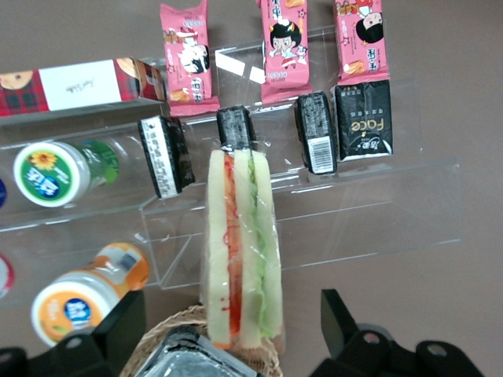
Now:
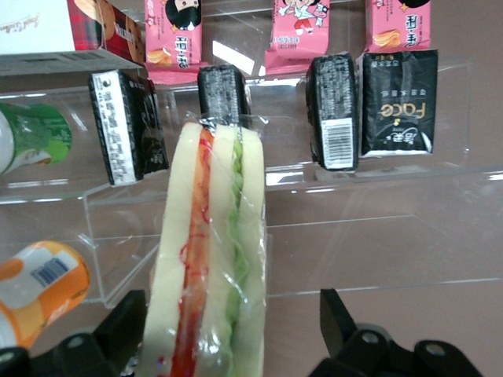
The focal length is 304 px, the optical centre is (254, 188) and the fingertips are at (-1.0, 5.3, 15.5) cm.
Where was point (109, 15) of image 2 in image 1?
[143, 71]
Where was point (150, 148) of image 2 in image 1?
[184, 168]
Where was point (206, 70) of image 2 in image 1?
[222, 111]
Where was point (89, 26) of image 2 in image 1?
[130, 82]
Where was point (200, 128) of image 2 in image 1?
[223, 153]
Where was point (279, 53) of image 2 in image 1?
[272, 84]
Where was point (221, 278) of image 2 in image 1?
[251, 251]
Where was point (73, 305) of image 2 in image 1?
[141, 286]
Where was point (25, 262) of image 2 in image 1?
[109, 257]
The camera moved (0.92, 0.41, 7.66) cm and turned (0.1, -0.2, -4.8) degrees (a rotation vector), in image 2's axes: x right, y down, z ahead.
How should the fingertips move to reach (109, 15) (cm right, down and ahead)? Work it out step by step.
In image 1: (143, 71)
Lens distortion: small
With the camera's turn undone = (143, 71) rotated by (-0.1, 0.2, 4.8) degrees = (154, 63)
Disparity in y = 63 - 15 = 48 px
Pixels from centre = 63 - 188 = -125 px
Depth = (focal length · move down - pixels from centre · move ahead) / disparity = (304 · 0.41 - (-125) · 7.66) / 48 = (124.64 - (-957.5)) / 48 = 1082.14 / 48 = 22.5 cm
Right of the camera ≈ -10.9 cm
Down from the camera ≈ -13.1 cm
Offset = (right, down, depth) - fingertips = (-10.9, -13.1, 22.5) - (-1.0, 5.3, 15.5) = (-9.9, -18.4, 7.0) cm
Between the fingers? no
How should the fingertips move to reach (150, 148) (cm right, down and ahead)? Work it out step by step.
In image 1: (184, 168)
Lens distortion: small
With the camera's turn undone = (184, 168) rotated by (-0.1, 0.2, 4.8) degrees = (187, 163)
Disparity in x = 187 - 150 = 37 px
Pixels from centre = 187 - 254 = -67 px
Depth = (focal length · move right - pixels from centre · move ahead) / disparity = (304 · 0.92 - (-67) · 7.66) / 37 = (279.68 - (-513.22)) / 37 = 792.9 / 37 = 21.4 cm
Right of the camera = (x - centre x) · depth / focal length = (150 - 254) · 21.4 / 304 = -7.3 cm
Down from the camera = (y - centre y) · depth / focal length = (148 - 188) · 21.4 / 304 = -2.8 cm
Offset = (right, down, depth) - fingertips = (-7.3, -2.8, 21.4) - (-1.0, 5.3, 15.5) = (-6.3, -8.1, 5.9) cm
Between the fingers? no
